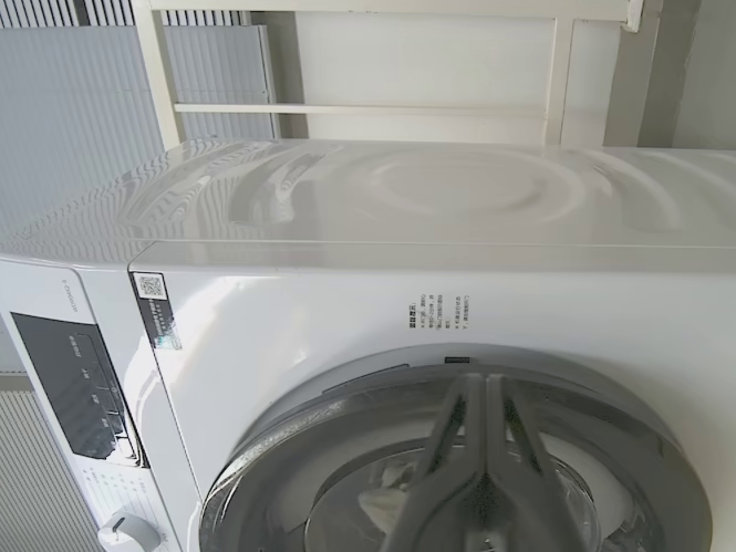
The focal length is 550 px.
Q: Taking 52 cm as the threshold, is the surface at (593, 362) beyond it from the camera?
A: no
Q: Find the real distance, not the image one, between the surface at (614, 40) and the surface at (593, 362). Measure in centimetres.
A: A straight line from the surface at (614, 40) to the surface at (593, 362) would be 88.6 cm long.
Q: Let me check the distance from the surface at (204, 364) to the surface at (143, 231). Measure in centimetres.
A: The vector from the surface at (204, 364) to the surface at (143, 231) has a length of 11.4 cm.
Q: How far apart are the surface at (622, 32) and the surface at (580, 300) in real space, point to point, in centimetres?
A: The distance of the surface at (622, 32) from the surface at (580, 300) is about 88.4 cm.
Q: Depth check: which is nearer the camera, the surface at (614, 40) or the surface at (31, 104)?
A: Depth-wise, of the surface at (614, 40) and the surface at (31, 104), the nearer is the surface at (614, 40).
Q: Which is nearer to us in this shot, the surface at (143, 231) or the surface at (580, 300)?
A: Measured from the camera, the closer of the surface at (143, 231) and the surface at (580, 300) is the surface at (580, 300).
